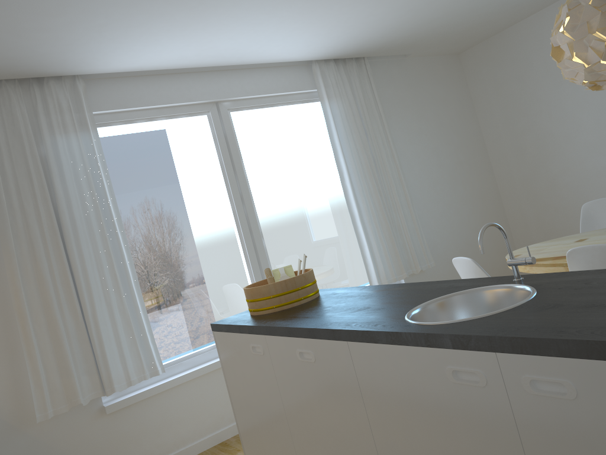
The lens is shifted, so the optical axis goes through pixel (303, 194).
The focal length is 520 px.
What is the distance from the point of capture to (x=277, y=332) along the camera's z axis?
215 cm

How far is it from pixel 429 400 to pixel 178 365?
262cm

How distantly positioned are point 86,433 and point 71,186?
1.55m

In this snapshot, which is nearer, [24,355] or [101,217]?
[24,355]

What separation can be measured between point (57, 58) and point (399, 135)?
3.14 metres

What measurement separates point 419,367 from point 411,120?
4085mm

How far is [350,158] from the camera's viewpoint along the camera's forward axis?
185 inches

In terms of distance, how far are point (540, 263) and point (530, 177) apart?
8.50 ft

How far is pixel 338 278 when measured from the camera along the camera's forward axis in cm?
458

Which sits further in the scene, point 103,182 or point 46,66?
point 103,182

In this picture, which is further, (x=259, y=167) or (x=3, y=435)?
(x=259, y=167)

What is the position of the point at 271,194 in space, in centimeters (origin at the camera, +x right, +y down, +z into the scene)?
(-27, 0, 439)

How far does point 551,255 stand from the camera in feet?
10.7

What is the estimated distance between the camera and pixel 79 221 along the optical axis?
3.39 metres

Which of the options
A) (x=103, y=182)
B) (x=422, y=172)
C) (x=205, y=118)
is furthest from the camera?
(x=422, y=172)

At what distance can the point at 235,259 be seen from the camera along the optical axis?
13.5 feet

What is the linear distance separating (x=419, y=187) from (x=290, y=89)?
5.38 feet

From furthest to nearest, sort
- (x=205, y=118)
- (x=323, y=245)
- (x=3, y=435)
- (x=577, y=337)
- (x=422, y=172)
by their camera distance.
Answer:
(x=422, y=172) → (x=323, y=245) → (x=205, y=118) → (x=3, y=435) → (x=577, y=337)

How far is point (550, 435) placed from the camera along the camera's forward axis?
46.0 inches

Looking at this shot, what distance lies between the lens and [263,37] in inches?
149

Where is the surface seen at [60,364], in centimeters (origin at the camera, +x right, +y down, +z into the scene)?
(-147, 103, 318)

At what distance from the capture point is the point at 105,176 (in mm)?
3592

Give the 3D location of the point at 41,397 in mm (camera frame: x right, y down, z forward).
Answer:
(-1551, 1200, 3102)
